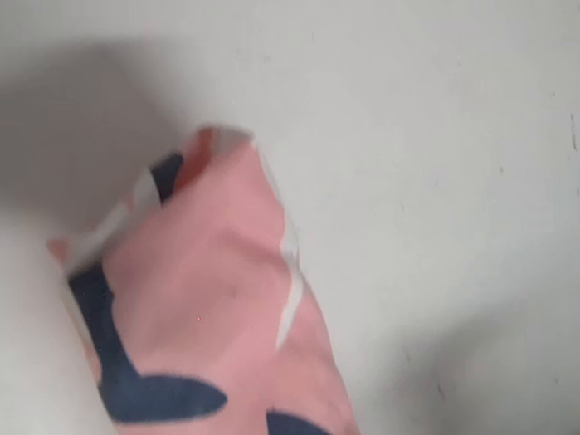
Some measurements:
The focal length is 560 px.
am i right that pixel (x=543, y=215) is further from camera than pixel (x=411, y=193)
Format: JSON
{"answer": true}
am i right that pixel (x=555, y=364) is further from camera than pixel (x=93, y=109)
Format: JSON
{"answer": true}
am i right that pixel (x=494, y=227) is further from camera than pixel (x=390, y=147)
Format: JSON
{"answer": true}
What's the distance from my viewpoint to pixel (x=202, y=393) in m? Format: JSON
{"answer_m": 0.144}
how far away is pixel (x=543, y=215) from pixel (x=494, y=227)
Give it in m. Format: JSON
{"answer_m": 0.050}
